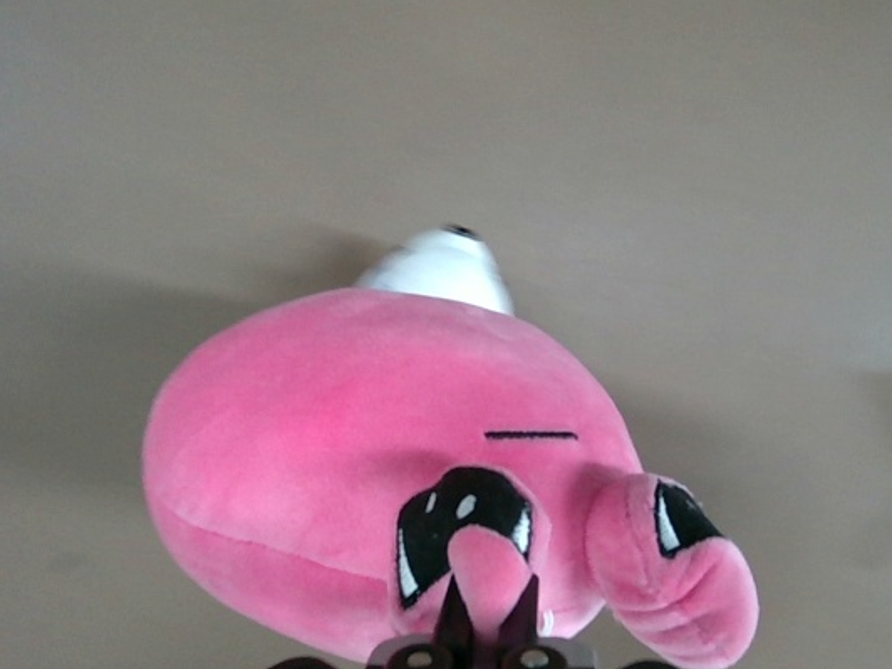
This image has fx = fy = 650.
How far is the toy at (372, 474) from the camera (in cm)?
19.2
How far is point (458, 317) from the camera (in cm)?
22.1
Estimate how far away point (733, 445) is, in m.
0.68
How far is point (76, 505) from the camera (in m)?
0.47
